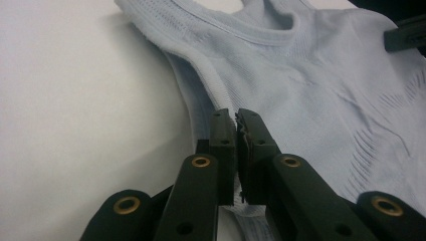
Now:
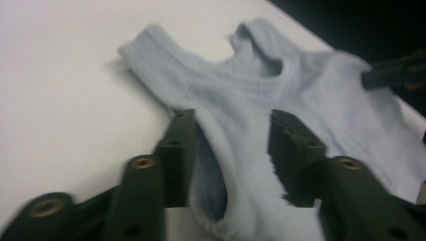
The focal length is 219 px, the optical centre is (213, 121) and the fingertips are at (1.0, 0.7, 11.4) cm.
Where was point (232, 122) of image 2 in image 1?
[237, 74]
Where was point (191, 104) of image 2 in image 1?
[190, 48]
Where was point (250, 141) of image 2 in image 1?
[258, 97]
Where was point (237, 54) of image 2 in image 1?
[246, 7]
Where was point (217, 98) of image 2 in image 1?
[221, 47]
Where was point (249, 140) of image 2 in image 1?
[257, 96]
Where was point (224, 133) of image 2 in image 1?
[226, 84]
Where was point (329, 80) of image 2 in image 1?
[346, 39]
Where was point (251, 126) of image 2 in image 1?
[259, 80]
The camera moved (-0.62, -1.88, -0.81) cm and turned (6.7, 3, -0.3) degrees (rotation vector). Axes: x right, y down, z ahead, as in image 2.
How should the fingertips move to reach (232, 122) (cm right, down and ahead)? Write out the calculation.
Same point in image 1: (237, 74)
Lens distortion: small
With the camera's turn undone = (237, 74) rotated by (-6.7, -3, 0.3) degrees = (225, 100)
Shift in y = 100 − 122 = -22 px
Pixels from centre = 100 − 121 = -21 px
Depth = (focal length × move down − pixels from centre × move ahead) / shift = (219 × (-1.88) − (-21) × (-0.81)) / (-22) = (-411.72 − 17.01) / (-22) = -428.73 / (-22) = 19.5 cm
Right of the camera = (x − centre x) × depth / focal length = (232 − 213) × 19.5 / 219 = 1.7 cm
Down from the camera = (y − centre y) × depth / focal length = (122 − 121) × 19.5 / 219 = 0.1 cm
From the fingertips = (right, down, depth) − fingertips = (1.7, 0.1, 19.5) − (1.0, 0.7, 11.4) = (0.7, -0.6, 8.1) cm
Between the fingers? no
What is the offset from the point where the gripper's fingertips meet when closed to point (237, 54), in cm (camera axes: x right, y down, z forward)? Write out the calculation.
Same point in image 1: (246, 7)
Lens distortion: small, but the point shifts too little to triangulate reliably
Estimated depth ≈ 29.3 cm
Right of the camera = (x − centre x) × depth / focal length = (237 − 213) × 29.3 / 219 = 3.2 cm
Down from the camera = (y − centre y) × depth / focal length = (54 − 121) × 29.3 / 219 = -9.0 cm
From the fingertips = (right, down, depth) − fingertips = (3.2, -9.0, 29.3) − (1.0, 0.7, 11.4) = (2.2, -9.7, 17.9) cm
Between the fingers? no
